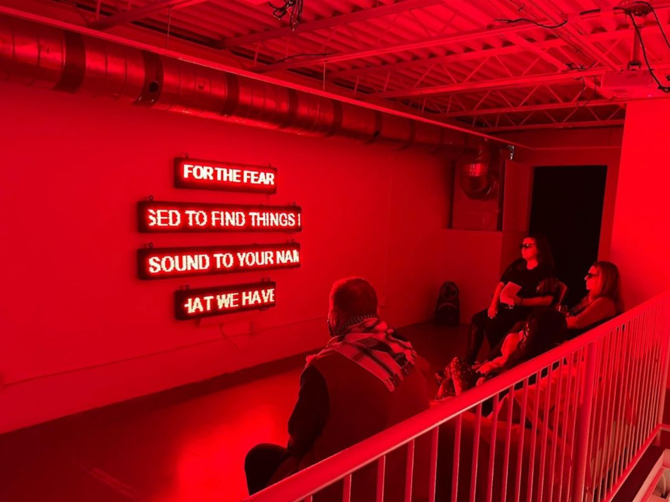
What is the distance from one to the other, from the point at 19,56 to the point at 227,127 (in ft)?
6.95

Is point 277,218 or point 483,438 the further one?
point 277,218

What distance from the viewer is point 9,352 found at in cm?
386

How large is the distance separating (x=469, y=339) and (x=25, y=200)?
4.31 m

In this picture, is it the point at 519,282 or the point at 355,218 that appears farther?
the point at 355,218

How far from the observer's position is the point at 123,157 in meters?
4.44

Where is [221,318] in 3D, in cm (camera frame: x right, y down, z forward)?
(-108, 65, 523)

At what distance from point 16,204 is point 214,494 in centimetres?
242

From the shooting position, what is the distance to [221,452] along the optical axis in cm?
374

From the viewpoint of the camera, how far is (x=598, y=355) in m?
2.55

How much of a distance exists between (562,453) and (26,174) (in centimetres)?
377

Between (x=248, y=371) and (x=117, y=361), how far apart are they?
1400 mm

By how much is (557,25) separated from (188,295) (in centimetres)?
354

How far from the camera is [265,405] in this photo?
4.60m

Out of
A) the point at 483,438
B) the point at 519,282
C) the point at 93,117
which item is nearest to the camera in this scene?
the point at 483,438

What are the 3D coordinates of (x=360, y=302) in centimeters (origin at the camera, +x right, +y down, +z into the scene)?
(10, 20, 220)

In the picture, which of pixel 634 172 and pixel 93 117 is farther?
pixel 634 172

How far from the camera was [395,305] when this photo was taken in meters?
7.66

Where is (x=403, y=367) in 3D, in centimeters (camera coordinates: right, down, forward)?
(25, 42, 200)

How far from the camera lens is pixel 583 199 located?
8386mm

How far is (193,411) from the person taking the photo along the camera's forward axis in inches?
172

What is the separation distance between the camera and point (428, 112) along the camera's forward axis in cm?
775

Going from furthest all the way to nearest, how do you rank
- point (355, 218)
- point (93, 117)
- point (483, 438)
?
point (355, 218) → point (93, 117) → point (483, 438)
